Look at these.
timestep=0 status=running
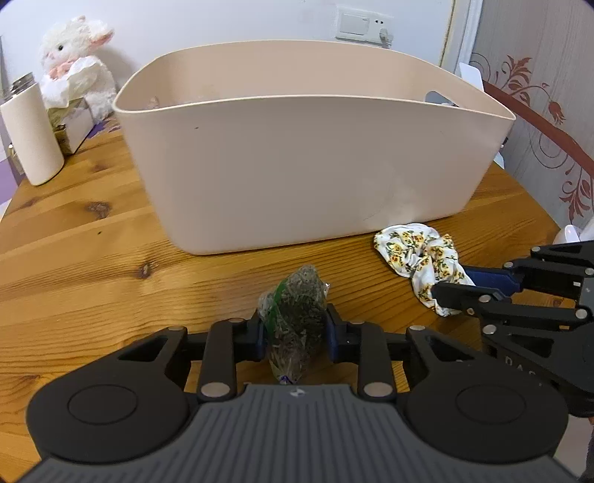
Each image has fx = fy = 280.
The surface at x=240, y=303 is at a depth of 7.1 inches.
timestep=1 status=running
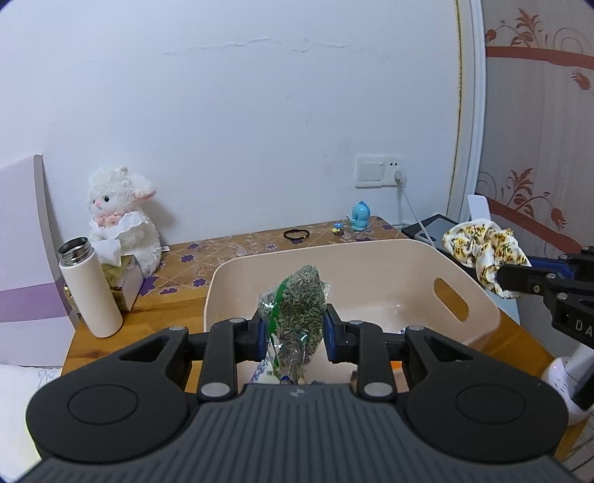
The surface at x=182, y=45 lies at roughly 17.5 inches from the camera.
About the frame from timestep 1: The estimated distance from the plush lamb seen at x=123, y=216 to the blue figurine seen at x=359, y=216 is 21.6 inches.
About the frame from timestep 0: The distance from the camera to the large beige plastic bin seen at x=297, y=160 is 5.5 inches.
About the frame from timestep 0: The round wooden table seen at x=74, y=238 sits 8.0 inches from the camera.
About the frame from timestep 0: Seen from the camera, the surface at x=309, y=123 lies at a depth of 4.8 inches.
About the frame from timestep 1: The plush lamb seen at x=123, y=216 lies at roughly 18.5 inches from the camera.
